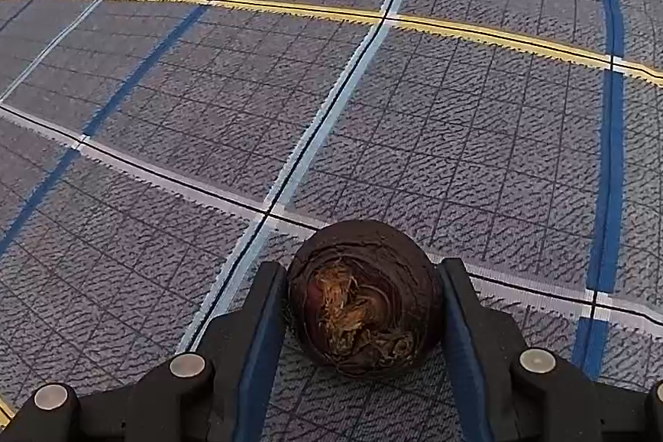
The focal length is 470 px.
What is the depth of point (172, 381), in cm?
6.7
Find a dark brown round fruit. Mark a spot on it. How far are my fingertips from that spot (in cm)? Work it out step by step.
Where the fingertips would meet: pixel (364, 285), depth ≈ 12.9 cm
Dark brown round fruit: pixel (365, 302), depth ≈ 9.6 cm
Forward = object depth - fingertip depth = 9.6 - 12.9 = -3.3 cm
Right of the fingertips ≈ 0.0 cm
Down from the fingertips ≈ -0.6 cm
Straight-line distance = sqrt(forward^2 + right^2 + down^2) = sqrt((-3.3)^2 + 0.0^2 + (-0.6)^2) = 3.4 cm
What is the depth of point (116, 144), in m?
0.180
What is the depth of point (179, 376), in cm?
6.9
